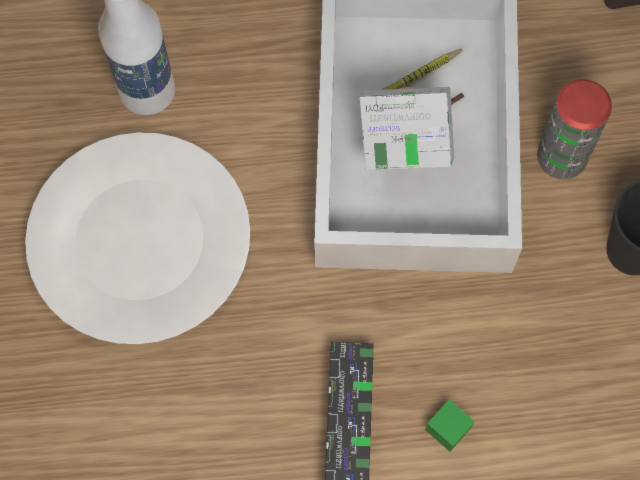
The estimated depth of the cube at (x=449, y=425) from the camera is 4 feet.
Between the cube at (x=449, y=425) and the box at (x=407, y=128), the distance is 1 foot.
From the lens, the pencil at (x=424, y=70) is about 5 feet away.
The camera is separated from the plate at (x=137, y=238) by 4 feet.
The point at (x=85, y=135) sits 5 feet from the camera.
